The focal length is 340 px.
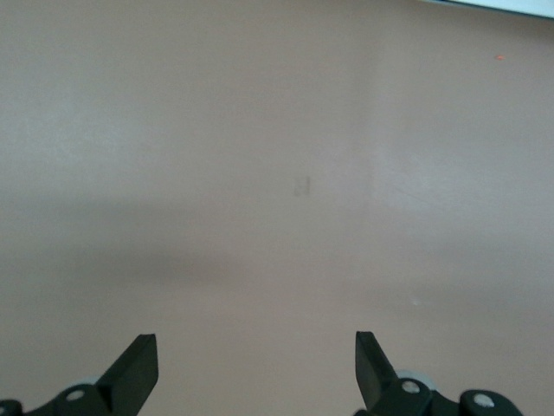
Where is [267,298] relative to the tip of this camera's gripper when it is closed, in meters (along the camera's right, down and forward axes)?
(-0.007, 0.064, 0.326)

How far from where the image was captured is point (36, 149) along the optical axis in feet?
1.500

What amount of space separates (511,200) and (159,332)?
554mm

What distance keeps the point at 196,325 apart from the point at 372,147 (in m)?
0.361

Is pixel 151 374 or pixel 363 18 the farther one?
pixel 363 18

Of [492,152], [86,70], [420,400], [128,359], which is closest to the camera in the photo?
[420,400]

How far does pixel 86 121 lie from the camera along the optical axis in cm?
45.7

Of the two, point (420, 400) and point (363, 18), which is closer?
point (420, 400)

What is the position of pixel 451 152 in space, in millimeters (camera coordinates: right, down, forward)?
(250, -87, 485)

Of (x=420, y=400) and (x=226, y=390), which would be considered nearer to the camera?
(x=420, y=400)

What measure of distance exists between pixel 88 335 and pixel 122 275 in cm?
10.3

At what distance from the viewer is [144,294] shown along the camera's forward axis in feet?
1.578

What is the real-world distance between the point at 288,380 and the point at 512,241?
0.396 m

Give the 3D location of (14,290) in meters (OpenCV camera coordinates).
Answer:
(-0.376, 0.112, 0.472)

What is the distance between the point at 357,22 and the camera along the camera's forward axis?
46.4 centimetres

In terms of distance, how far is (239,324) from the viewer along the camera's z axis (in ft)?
1.612

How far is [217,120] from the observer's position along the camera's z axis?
1.526 ft

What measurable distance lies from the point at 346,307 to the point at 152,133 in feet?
1.222

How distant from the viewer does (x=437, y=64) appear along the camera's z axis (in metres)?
0.474

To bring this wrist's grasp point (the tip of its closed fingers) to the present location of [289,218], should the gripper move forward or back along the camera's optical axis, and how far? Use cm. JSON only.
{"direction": "forward", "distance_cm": 31.7}

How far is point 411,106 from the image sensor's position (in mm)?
477

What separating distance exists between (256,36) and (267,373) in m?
0.483

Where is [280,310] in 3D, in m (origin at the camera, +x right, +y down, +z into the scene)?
(0.002, 0.145, 0.492)

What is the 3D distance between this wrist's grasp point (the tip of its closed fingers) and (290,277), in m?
0.327

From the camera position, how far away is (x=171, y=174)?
0.469m

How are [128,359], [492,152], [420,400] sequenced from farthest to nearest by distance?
[492,152], [128,359], [420,400]

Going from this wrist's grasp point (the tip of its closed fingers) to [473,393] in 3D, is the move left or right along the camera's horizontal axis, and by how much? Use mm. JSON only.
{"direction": "right", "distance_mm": 68}
